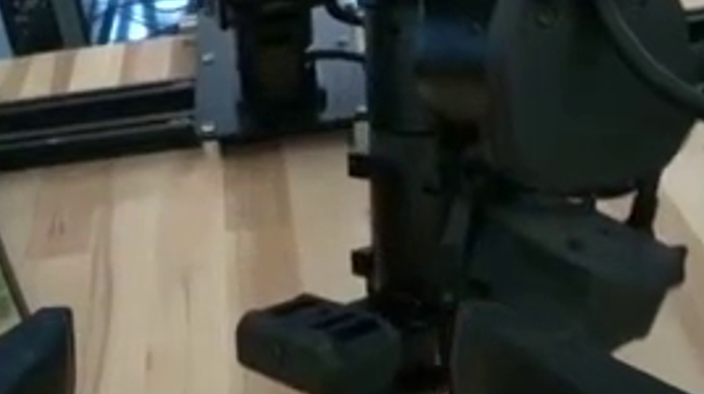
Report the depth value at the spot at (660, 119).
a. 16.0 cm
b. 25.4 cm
b. 25.4 cm
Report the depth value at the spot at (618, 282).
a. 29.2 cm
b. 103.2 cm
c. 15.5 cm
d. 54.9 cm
a. 29.2 cm
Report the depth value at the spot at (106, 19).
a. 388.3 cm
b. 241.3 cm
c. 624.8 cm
b. 241.3 cm
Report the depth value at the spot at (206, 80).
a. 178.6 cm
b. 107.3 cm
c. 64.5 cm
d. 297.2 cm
c. 64.5 cm
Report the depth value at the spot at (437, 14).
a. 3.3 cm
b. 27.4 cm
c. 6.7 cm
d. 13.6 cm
b. 27.4 cm
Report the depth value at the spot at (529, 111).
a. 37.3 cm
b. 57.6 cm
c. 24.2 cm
c. 24.2 cm
